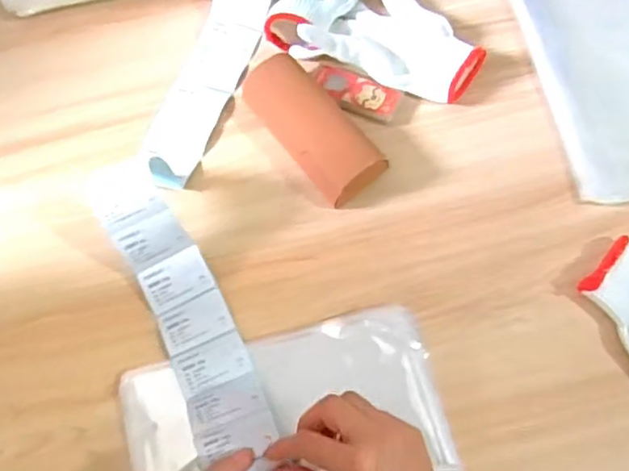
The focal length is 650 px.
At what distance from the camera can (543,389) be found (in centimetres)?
52.7

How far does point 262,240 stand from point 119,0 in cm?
34.9

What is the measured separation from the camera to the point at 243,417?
48.9 cm

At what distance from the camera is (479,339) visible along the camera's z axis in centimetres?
54.2

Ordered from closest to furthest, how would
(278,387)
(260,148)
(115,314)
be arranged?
1. (278,387)
2. (115,314)
3. (260,148)

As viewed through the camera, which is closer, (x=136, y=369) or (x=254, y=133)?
(x=136, y=369)

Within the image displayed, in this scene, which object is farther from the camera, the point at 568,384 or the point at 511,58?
the point at 511,58

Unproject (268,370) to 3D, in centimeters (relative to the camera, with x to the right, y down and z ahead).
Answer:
(-3.7, 10.8, 52.0)

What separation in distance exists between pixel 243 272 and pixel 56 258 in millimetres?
172

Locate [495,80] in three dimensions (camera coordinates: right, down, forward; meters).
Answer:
(0.181, -0.156, 0.651)

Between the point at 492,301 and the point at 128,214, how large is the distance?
0.315 metres

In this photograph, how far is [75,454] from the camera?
519 mm

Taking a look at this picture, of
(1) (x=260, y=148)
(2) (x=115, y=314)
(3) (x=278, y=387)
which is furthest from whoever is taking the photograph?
(1) (x=260, y=148)

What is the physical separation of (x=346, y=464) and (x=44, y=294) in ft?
1.079

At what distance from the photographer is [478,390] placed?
0.529 metres

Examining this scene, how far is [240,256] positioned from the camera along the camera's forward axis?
579 millimetres

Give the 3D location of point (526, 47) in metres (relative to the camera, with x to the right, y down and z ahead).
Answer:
(0.215, -0.191, 0.661)

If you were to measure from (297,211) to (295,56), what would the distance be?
0.556ft

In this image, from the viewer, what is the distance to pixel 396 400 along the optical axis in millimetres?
511

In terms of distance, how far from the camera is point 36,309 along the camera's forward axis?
0.576 metres

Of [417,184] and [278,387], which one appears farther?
[417,184]

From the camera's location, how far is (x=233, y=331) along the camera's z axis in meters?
0.547

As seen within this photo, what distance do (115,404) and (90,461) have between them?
4.7cm
